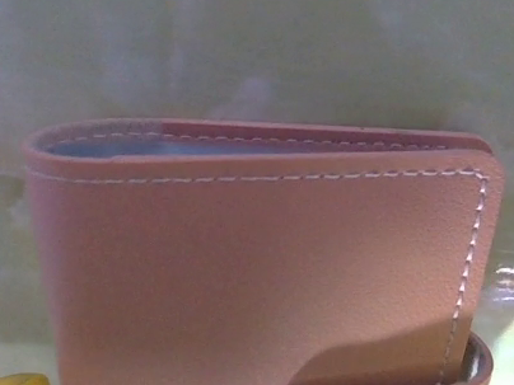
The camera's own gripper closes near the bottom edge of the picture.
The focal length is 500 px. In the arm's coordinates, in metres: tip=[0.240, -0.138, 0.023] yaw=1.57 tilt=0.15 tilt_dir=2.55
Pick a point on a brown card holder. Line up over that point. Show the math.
Brown card holder: at (263, 285)
Going straight down, the gripper lands at: (293, 370)
Gap right in the picture ≈ -0.005 m
Gap up in the picture ≈ 0.027 m
Picture right, in the arm's axes = (cos(yaw), sin(yaw)) = (cos(1.57), sin(1.57)) = (0.001, 1.000)
Picture up, in the arm's axes = (-sin(yaw), cos(yaw)) = (-1.000, 0.001)
Move = gap right · picture right + gap up · picture up = -0.005 · (0.001, 1.000) + 0.027 · (-1.000, 0.001) = (-0.027, -0.005) m
New position = tip + move = (0.240, -0.138) + (-0.027, -0.005) = (0.213, -0.143) m
Distance to move = √((-0.027)² + (-0.005)²) = 0.027 m
Lined up to begin with (within 0.02 m)? 0.027 ≥ 0.02, so no
